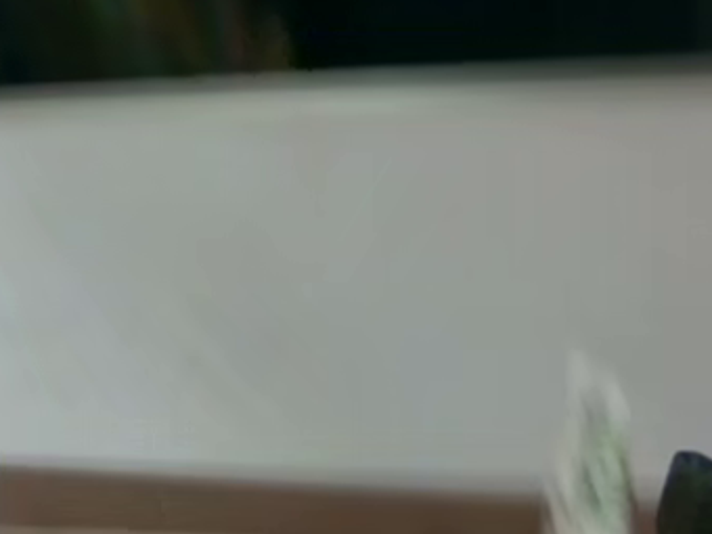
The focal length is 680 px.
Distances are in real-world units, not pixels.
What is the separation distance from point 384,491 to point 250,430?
140 mm

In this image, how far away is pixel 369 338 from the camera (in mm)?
627

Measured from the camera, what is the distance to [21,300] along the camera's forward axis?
65.6cm

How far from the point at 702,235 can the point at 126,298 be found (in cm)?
51.8

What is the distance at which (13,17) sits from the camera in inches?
23.41

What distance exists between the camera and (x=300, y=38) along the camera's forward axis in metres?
0.57

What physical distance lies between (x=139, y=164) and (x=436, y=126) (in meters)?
0.27

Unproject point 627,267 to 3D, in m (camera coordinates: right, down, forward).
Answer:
(0.232, 0.000, 0.594)

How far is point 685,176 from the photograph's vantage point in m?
0.57

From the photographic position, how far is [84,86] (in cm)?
60.3

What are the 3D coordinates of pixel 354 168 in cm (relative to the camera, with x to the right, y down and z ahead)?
(-0.2, -8.7, 60.0)

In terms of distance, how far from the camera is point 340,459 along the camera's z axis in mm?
653

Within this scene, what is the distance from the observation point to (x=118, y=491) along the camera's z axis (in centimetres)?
64.5

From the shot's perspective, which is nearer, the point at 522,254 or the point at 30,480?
the point at 522,254

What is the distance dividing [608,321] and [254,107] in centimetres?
36.3

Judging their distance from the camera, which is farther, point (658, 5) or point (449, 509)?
point (449, 509)

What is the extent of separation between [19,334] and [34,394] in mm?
64

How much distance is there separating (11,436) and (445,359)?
1.478ft

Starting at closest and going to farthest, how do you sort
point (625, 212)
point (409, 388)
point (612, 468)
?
point (612, 468) < point (625, 212) < point (409, 388)

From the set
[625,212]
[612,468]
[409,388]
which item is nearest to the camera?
[612,468]

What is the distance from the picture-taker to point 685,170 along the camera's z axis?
573mm

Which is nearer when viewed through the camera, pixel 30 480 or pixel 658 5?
pixel 658 5

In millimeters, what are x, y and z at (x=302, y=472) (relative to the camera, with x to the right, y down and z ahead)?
(-52, 198, 659)
